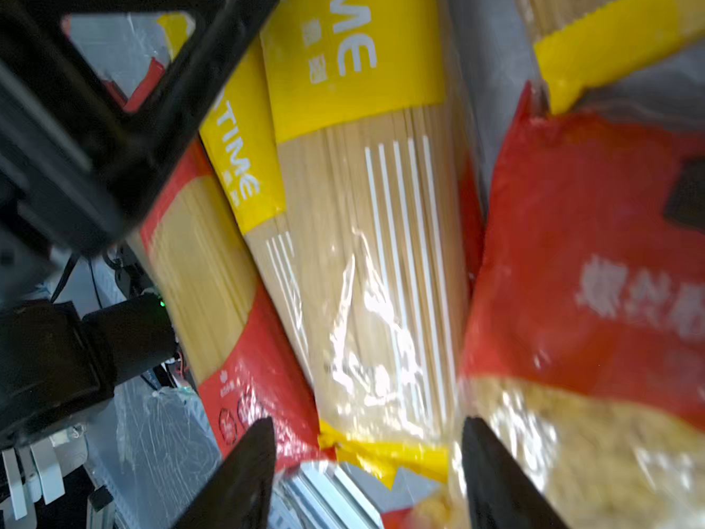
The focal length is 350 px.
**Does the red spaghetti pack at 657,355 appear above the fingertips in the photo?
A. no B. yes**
B

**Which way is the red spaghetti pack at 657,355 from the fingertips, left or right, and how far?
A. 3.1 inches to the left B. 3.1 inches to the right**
B

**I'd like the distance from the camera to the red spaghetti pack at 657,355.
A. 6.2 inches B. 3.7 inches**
B

